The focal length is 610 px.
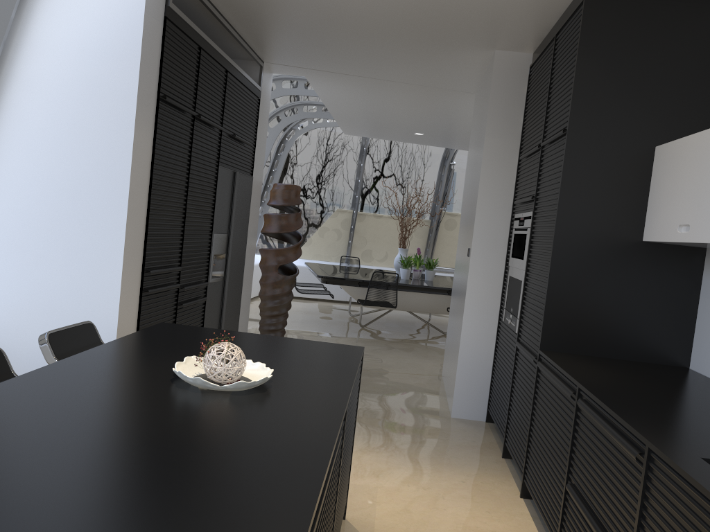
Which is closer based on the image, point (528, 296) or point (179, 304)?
point (528, 296)

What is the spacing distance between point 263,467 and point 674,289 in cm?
279

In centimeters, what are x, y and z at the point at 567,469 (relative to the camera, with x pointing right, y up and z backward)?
(93, -89, -270)

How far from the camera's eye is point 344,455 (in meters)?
2.28

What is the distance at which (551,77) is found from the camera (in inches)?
155

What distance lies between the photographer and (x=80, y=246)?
11.5 feet

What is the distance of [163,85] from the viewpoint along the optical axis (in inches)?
148

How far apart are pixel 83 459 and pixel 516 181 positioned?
4.04 metres

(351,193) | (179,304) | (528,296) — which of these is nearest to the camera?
(528,296)

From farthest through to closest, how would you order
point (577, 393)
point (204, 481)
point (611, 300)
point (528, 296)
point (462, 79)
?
1. point (462, 79)
2. point (528, 296)
3. point (611, 300)
4. point (577, 393)
5. point (204, 481)

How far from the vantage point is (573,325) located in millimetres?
3413

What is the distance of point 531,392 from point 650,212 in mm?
1194

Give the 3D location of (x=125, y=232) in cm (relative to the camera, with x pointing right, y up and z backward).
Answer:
(-130, 19, -349)

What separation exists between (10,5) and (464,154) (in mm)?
8891

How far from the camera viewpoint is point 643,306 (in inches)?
133

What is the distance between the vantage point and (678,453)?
1.84m

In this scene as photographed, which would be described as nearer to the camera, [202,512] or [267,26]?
[202,512]

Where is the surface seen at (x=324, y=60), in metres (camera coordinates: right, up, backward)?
(-0.27, 1.87, -5.58)

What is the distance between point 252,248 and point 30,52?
3061 mm

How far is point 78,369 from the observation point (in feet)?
6.66

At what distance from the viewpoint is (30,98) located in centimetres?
350

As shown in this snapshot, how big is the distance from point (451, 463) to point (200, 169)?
2715mm
